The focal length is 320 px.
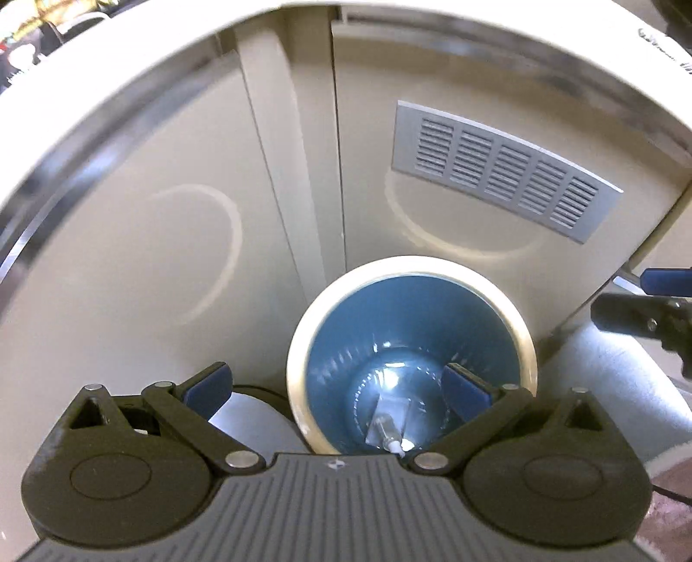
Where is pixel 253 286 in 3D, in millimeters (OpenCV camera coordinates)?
(-99, -1, 363)

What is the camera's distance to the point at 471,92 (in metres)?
0.21

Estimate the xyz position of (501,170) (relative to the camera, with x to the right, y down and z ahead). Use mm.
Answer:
(149, -107, 257)

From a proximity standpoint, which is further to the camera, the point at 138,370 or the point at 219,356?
the point at 219,356

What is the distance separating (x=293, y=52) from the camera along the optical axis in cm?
24.2

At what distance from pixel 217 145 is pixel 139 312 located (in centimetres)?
14.4

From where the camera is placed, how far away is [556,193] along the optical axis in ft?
0.79

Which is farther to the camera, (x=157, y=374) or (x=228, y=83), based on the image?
(x=157, y=374)

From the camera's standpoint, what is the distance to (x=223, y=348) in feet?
1.14

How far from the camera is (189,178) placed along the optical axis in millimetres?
212

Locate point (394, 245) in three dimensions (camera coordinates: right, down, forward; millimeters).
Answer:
(73, -56, 427)

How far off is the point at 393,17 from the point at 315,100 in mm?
123

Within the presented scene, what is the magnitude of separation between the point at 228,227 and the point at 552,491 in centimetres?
29.5

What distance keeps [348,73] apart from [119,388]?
332 millimetres

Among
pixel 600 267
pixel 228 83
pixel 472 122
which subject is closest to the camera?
pixel 228 83

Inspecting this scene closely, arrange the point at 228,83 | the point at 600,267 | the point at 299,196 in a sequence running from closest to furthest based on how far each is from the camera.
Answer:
the point at 228,83 → the point at 600,267 → the point at 299,196

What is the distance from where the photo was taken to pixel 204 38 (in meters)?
0.16

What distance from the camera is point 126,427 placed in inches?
2.46

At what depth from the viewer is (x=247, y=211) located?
301 millimetres

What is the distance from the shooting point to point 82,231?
14.2cm

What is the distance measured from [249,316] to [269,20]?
0.32m

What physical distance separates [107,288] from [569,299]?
47.7cm

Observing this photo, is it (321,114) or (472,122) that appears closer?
(472,122)
